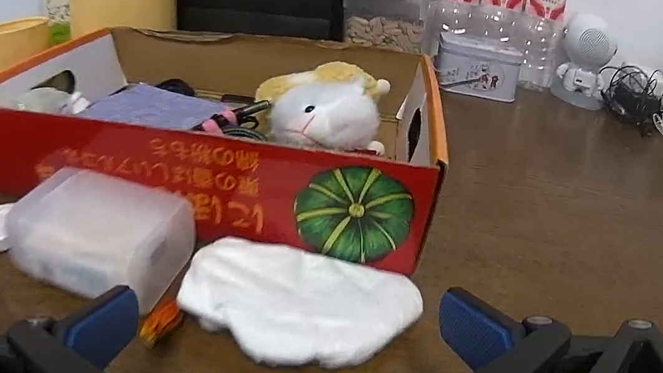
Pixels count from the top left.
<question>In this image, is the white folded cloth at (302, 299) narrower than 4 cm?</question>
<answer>Nope</answer>
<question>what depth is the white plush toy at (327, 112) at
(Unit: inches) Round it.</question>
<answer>11 in</answer>
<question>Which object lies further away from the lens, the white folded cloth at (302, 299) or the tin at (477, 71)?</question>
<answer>The tin</answer>
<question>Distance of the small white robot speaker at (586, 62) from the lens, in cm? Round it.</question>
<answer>54 cm</answer>
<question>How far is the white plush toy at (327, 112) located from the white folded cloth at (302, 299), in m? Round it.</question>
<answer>0.12 m</answer>
